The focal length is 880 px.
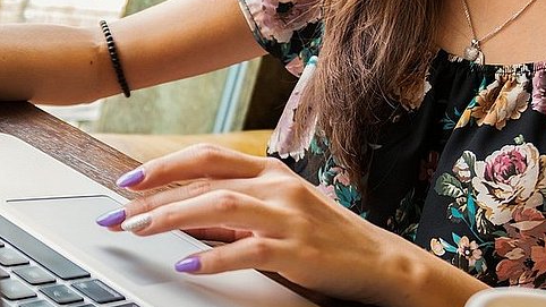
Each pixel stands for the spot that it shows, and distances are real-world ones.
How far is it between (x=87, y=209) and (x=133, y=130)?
2501mm

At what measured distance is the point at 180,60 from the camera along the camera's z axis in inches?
44.2

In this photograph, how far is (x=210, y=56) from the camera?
3.78 ft

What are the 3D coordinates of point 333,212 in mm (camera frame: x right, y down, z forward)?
(45, 44, 664)

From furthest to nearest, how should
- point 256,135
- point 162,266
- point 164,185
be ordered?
point 256,135 → point 164,185 → point 162,266

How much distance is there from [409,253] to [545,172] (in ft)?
1.07

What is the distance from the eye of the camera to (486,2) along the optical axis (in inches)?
41.3

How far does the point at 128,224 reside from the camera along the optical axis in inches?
22.6

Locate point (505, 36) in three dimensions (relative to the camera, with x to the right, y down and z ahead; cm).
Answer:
(26, -13, 102)

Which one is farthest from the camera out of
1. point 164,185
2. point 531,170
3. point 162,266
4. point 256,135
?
point 256,135

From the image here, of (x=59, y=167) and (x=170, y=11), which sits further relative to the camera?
(x=170, y=11)

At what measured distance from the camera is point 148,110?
3.05 metres

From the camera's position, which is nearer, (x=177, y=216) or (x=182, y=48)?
(x=177, y=216)

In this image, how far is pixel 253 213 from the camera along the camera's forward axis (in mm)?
607

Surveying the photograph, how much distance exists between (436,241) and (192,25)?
1.34 ft

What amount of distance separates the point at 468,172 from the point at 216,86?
2110 millimetres

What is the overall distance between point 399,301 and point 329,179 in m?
0.43

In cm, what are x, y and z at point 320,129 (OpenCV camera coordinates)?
(6, -3, 106)

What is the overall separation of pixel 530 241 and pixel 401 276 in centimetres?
38

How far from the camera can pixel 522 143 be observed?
0.96m

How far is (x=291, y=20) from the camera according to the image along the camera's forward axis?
1.14 metres

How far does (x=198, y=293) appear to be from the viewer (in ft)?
1.72

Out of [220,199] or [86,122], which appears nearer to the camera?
[220,199]
